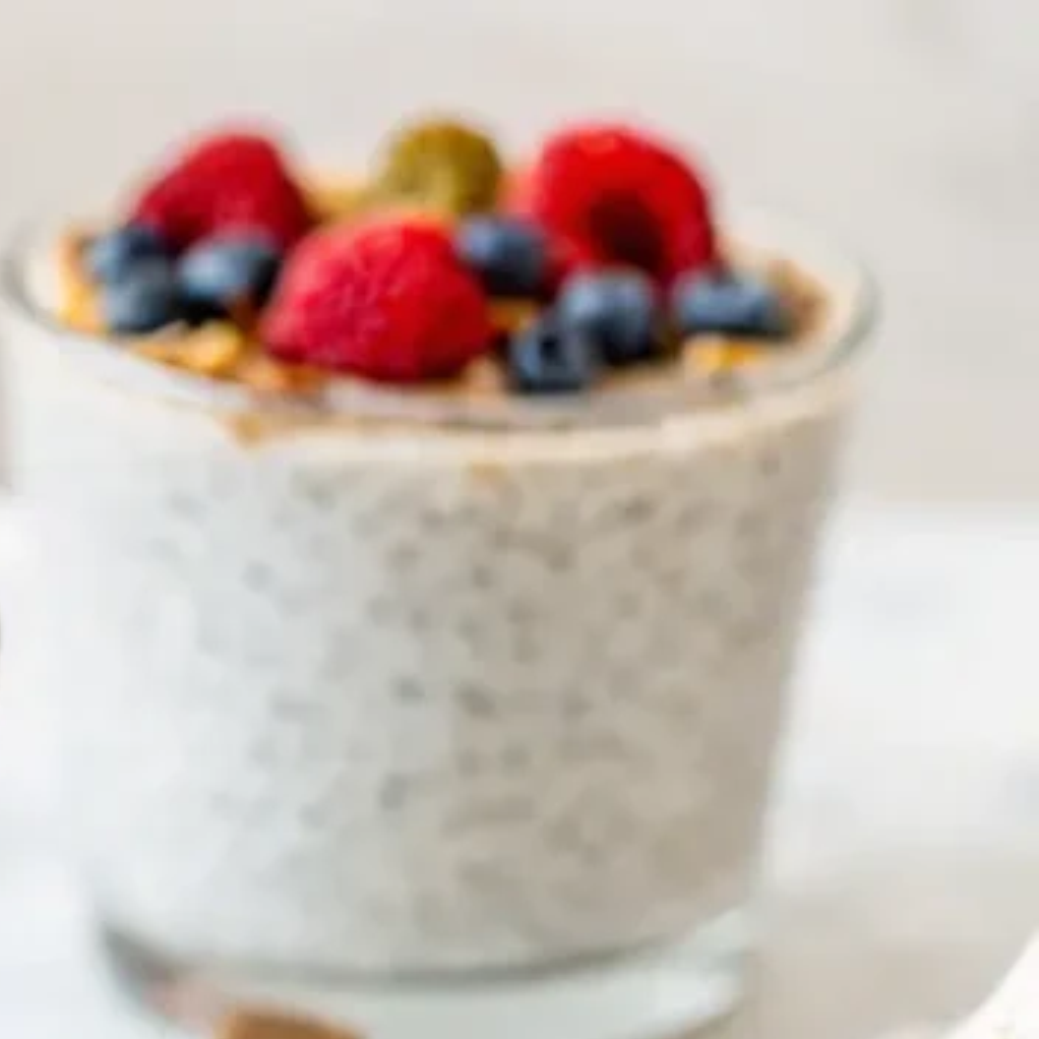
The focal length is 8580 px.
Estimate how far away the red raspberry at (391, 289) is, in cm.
84.6
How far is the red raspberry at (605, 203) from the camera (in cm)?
86.8
